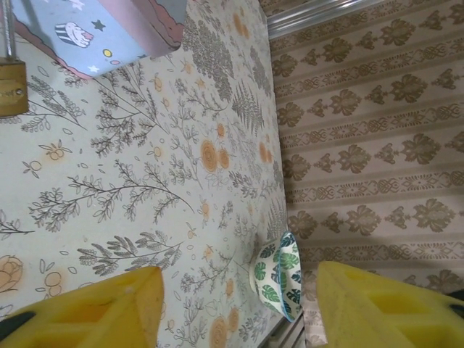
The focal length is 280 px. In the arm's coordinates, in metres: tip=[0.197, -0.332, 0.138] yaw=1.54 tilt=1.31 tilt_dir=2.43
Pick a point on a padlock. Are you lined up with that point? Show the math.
Padlock: at (13, 83)
Spot straight below the gripper: (12, 283)
Error right in the image: about -0.037 m
Error up in the image: about 0.089 m
Image right, in the arm's axes = (cos(yaw), sin(yaw)) = (cos(1.54), sin(1.54)) = (0.031, 1.000)
Image up, in the arm's axes = (-sin(yaw), cos(yaw)) = (-1.000, 0.031)
Move = error right * image right + error up * image up = -0.037 * (0.031, 1.000) + 0.089 * (-1.000, 0.031) = (-0.090, -0.034) m
Target = tip + move = (0.197, -0.332) + (-0.090, -0.034) = (0.107, -0.366) m
Distance to move = sqrt((-0.090)^2 + (-0.034)^2) = 0.096 m
Lined up (within 0.02 m)? 0.096 >= 0.02, so no
